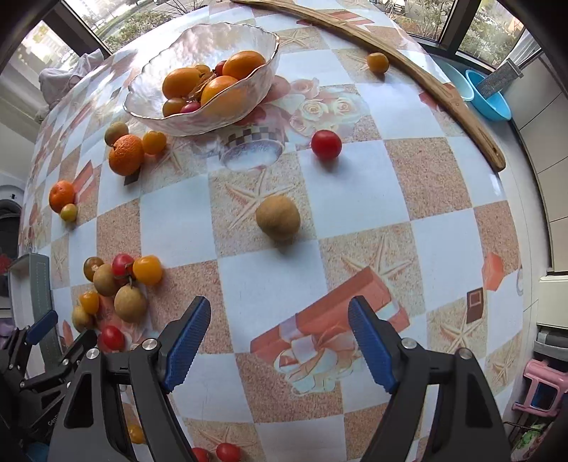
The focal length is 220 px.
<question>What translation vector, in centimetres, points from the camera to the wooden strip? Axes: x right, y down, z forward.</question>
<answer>(13.7, -14.9, 12.5)</answer>
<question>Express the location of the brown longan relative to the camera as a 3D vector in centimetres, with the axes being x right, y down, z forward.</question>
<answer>(0.0, -1.3, 11.8)</answer>
